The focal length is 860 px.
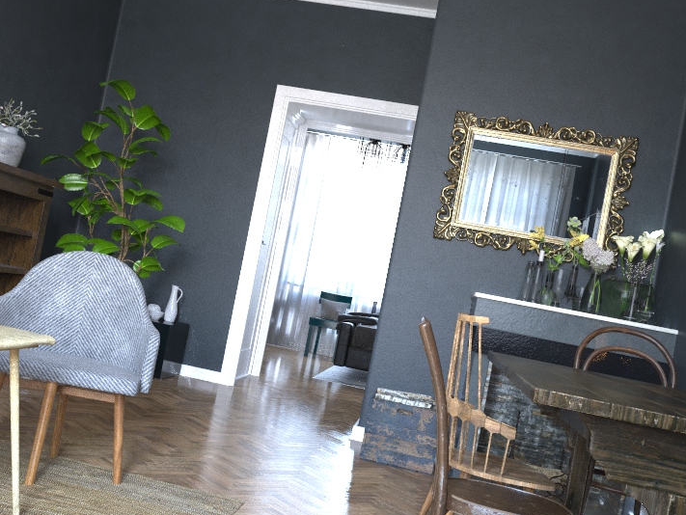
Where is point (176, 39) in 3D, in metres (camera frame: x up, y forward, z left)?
(1.69, 6.54, 1.29)

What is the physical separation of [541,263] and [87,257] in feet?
8.59

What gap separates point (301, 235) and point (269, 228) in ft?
13.0

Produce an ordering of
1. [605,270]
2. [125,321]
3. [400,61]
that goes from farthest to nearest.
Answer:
1. [400,61]
2. [605,270]
3. [125,321]

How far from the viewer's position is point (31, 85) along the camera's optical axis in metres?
5.46

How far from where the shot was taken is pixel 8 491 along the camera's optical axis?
107 inches

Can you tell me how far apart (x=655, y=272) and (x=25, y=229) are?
371 centimetres

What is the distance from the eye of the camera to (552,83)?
5.08m

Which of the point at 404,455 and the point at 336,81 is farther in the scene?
the point at 336,81

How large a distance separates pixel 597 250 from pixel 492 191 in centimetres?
74

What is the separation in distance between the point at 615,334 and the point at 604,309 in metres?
0.40

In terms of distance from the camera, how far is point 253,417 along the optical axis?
513cm

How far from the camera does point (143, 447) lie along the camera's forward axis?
3.73m

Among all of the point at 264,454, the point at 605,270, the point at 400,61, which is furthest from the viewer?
the point at 400,61

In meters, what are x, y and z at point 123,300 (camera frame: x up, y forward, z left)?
(-0.16, 3.24, 0.84)

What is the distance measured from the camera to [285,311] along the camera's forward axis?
10898mm

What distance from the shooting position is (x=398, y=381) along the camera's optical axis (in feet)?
16.6

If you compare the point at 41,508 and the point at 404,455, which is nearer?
the point at 41,508

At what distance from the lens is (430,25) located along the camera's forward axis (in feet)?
20.8

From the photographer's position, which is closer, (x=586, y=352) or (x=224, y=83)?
(x=586, y=352)

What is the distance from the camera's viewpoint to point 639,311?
4.60 m

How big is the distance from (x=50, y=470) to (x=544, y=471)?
265cm

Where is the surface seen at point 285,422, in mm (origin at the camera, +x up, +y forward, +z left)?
(-997, 5155, 350)
